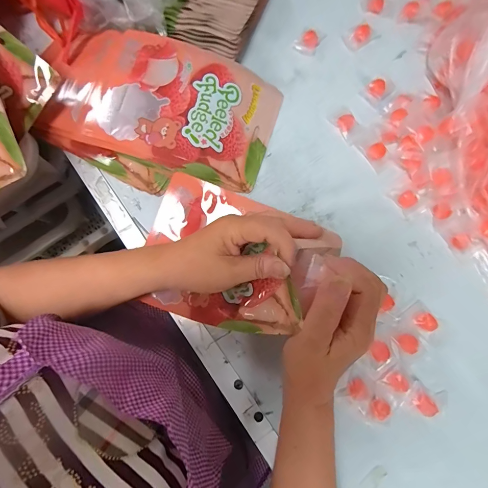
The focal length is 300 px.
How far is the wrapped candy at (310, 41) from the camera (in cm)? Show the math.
Endpoints: (315, 29), (301, 53)
Real span ~ 3.9 cm
Apparent span = sqrt((315 - 301)**2 + (53 - 29)**2) = 28 px
Depth = focal length * real span / apparent span = 300 * 3.9 / 28 = 41.8 cm
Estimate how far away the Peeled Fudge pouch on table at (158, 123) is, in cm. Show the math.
Endpoints: (43, 55), (272, 132)
Real span ~ 30.8 cm
Apparent span = sqrt((272 - 43)**2 + (132 - 55)**2) = 242 px
Depth = focal length * real span / apparent span = 300 * 30.8 / 242 = 38.2 cm
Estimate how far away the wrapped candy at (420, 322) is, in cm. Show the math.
Endpoints: (397, 321), (439, 321)
Real span ~ 4.7 cm
Apparent span = 439 - 397 = 42 px
Depth = focal length * real span / apparent span = 300 * 4.7 / 42 = 33.6 cm
